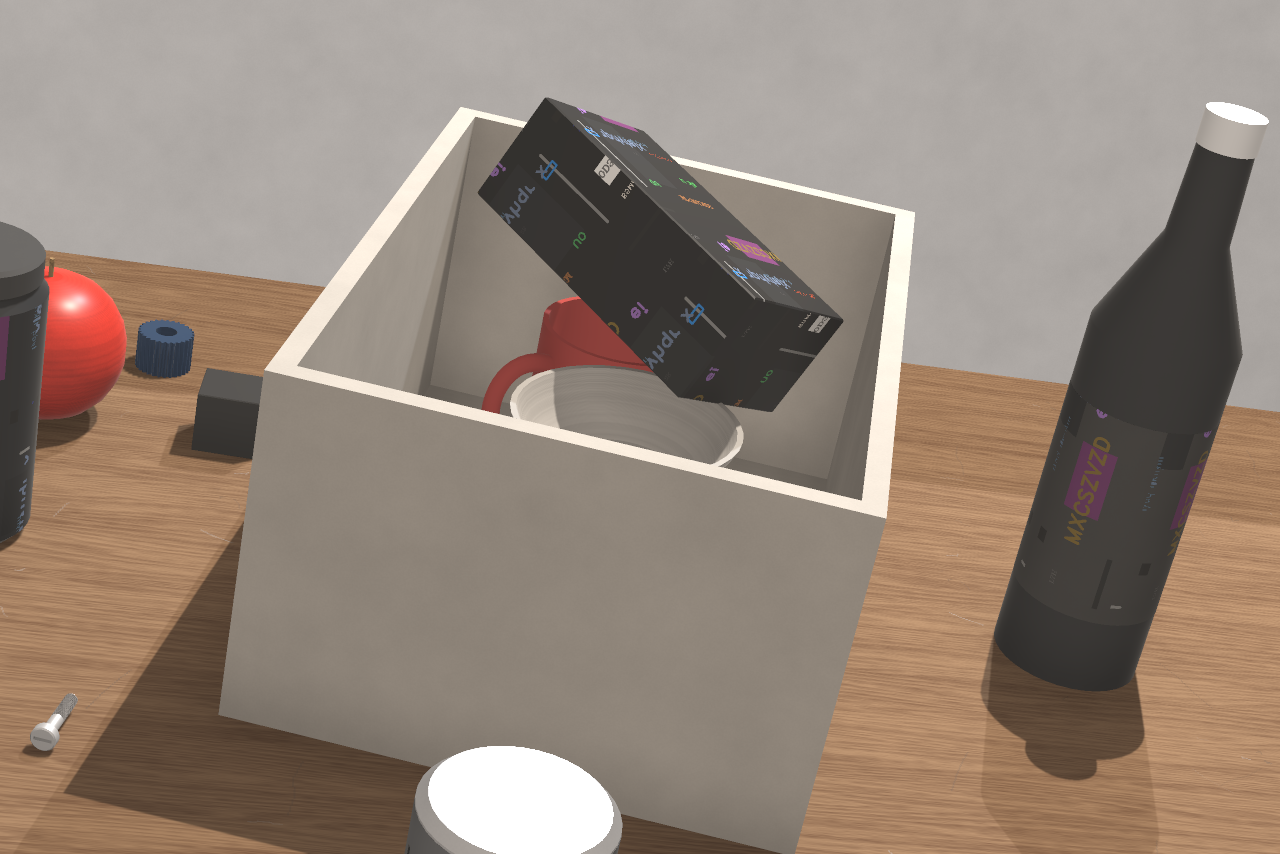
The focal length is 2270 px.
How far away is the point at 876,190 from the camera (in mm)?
1533

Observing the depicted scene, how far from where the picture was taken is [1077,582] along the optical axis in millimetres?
1139

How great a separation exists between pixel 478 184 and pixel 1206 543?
0.480 metres

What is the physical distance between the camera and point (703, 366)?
3.566 ft

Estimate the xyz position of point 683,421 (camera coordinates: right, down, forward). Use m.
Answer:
(0.022, -0.003, 1.134)

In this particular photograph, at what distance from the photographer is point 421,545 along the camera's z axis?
37.36 inches

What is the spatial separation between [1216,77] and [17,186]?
796 mm

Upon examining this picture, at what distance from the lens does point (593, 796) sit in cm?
80.8

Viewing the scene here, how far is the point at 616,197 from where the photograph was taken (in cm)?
111.9

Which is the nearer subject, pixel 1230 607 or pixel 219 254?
pixel 1230 607

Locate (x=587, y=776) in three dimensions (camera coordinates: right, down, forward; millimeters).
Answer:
(-19, 126, 818)

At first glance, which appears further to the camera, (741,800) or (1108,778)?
(1108,778)

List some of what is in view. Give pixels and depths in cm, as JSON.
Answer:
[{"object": "gear", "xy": [164, 348], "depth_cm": 127.1}, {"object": "cube", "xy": [227, 413], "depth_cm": 120.0}]

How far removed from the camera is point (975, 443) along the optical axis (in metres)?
1.411

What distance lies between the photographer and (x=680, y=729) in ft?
3.176

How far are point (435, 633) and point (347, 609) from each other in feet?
0.128

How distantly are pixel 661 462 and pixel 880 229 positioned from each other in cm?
37.5

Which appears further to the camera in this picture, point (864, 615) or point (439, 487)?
point (864, 615)
